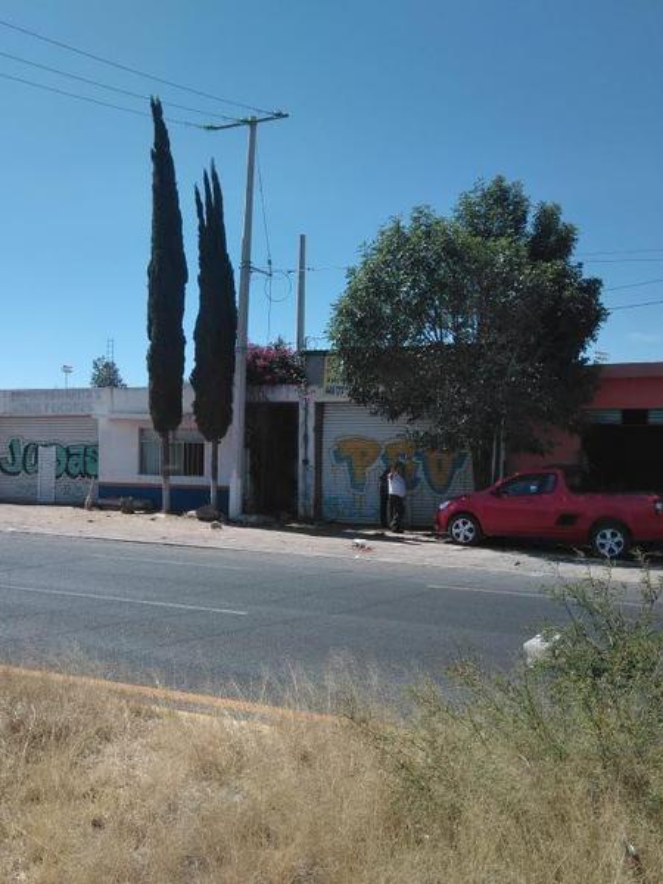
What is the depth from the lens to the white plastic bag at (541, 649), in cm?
512.9
